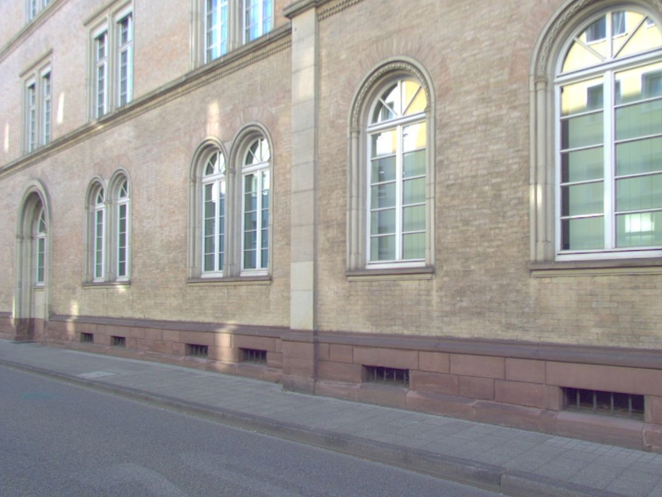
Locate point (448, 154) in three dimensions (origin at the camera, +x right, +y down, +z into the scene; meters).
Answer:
(1.48, -1.14, 7.27)

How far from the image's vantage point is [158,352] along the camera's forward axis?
41.4ft

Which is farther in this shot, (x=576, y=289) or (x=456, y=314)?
(x=456, y=314)

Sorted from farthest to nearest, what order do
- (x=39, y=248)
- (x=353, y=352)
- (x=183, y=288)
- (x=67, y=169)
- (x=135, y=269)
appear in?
(x=39, y=248)
(x=67, y=169)
(x=135, y=269)
(x=183, y=288)
(x=353, y=352)

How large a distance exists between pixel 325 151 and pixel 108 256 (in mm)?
8363

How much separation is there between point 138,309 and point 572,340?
10.3m

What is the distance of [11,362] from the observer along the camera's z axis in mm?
14135

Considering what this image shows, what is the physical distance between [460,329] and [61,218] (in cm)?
1392

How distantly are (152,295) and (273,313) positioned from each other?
4280 millimetres

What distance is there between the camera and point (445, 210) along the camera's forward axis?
7270mm

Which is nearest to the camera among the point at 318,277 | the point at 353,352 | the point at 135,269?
the point at 353,352

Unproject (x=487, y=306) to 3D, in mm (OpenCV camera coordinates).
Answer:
(1855, 673, 6775)

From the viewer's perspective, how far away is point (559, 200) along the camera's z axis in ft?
21.2

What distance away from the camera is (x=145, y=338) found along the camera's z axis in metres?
13.1

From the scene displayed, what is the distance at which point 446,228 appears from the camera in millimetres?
7270

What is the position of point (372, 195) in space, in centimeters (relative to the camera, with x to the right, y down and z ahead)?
(61, -75, 855)

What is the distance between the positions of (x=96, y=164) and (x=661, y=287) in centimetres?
1398

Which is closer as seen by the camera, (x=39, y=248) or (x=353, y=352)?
(x=353, y=352)

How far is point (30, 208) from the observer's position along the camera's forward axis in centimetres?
1959

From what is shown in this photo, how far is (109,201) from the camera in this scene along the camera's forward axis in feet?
49.3

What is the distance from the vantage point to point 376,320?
7960mm

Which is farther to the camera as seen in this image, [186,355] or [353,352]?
[186,355]

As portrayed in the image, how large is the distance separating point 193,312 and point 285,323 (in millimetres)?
2899
